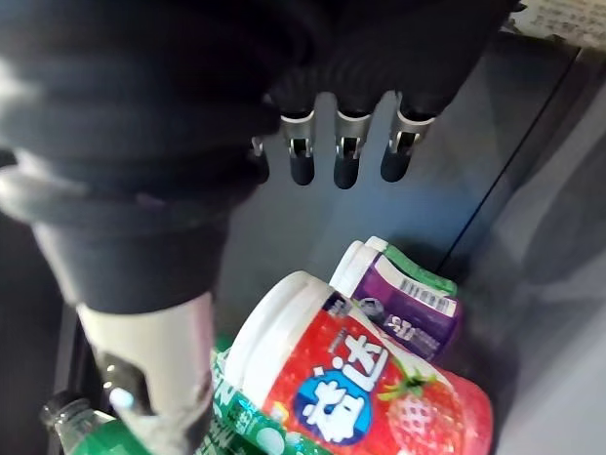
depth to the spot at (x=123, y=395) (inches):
3
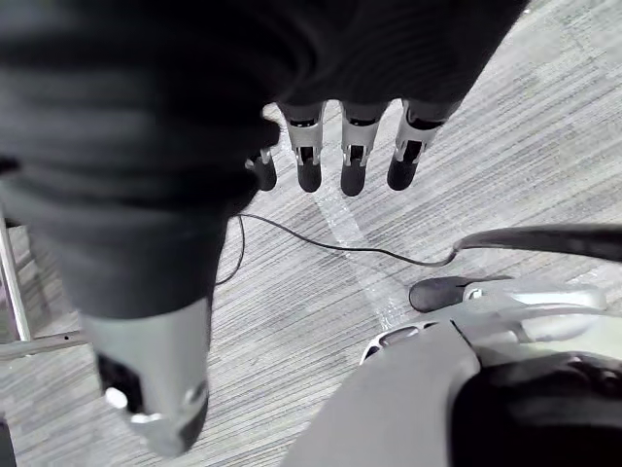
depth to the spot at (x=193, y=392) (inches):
3
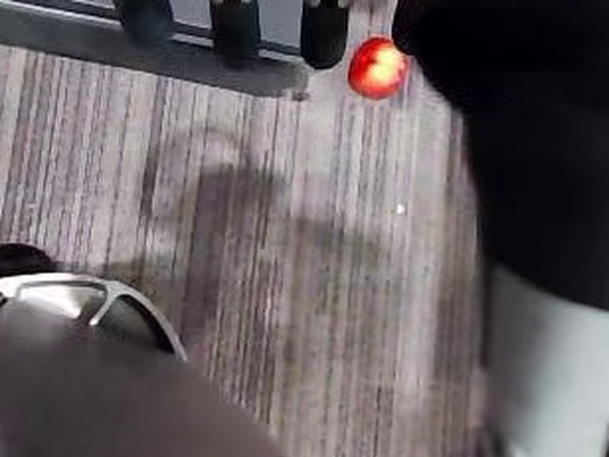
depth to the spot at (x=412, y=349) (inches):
25
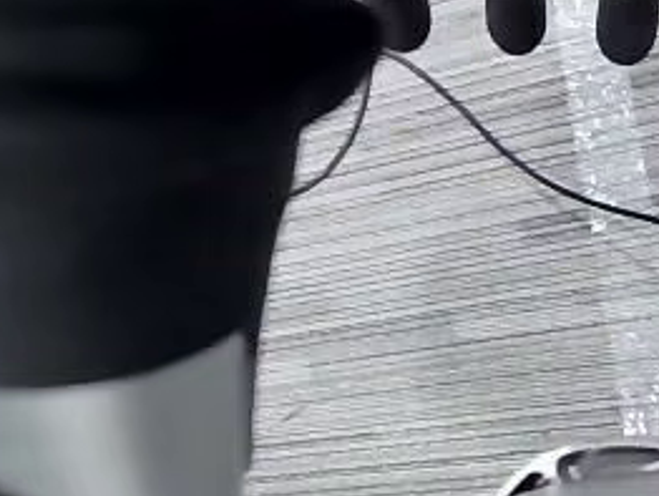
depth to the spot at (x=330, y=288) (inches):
27
